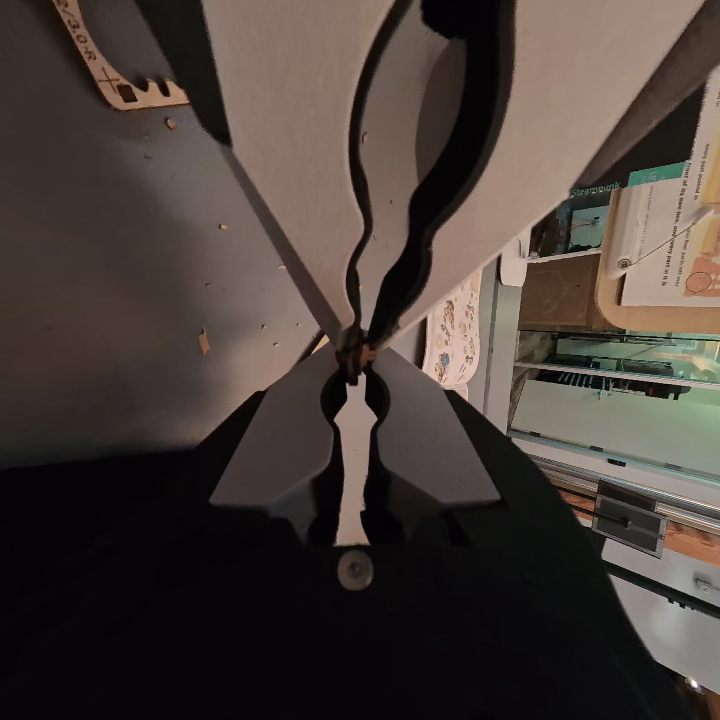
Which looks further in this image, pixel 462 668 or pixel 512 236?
pixel 512 236

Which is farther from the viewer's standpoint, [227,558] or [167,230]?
[167,230]

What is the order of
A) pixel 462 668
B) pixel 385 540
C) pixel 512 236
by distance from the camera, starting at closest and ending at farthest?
pixel 462 668, pixel 512 236, pixel 385 540

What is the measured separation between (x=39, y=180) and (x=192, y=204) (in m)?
0.043

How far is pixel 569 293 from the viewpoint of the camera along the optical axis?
7.669 ft

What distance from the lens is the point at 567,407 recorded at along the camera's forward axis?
394.8cm

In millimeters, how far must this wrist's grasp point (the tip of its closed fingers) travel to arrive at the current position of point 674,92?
122

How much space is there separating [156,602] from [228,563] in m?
0.011

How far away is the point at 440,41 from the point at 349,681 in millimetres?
368

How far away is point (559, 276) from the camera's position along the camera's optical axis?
2.363 metres

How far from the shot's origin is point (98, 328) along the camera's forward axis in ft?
0.339

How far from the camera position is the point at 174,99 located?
10.9 centimetres

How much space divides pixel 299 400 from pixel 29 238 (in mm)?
92

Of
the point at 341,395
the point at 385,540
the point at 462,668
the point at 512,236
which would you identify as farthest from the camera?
the point at 385,540

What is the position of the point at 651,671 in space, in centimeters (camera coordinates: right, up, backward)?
(4.2, -4.4, -4.3)

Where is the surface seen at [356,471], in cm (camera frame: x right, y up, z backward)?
(-0.3, -8.5, -23.1)

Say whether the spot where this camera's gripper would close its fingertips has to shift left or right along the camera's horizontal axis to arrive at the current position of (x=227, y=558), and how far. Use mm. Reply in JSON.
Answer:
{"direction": "left", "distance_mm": 23}

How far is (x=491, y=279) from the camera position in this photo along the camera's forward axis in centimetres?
42.4

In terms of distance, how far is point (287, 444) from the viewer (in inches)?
3.05

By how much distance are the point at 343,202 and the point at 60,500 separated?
11.7 cm

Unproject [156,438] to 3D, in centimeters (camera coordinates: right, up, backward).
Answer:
(-8.2, -3.1, -12.2)

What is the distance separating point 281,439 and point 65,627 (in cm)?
9.2

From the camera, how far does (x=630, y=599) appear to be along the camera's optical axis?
3948mm

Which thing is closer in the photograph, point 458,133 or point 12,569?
point 458,133

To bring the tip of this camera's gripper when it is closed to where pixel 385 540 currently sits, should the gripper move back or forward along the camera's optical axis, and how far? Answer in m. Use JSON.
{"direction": "forward", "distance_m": 0.088}

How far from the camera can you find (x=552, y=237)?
288.3 centimetres

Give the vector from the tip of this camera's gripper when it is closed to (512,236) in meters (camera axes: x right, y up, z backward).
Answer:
(0.033, 0.012, 0.091)
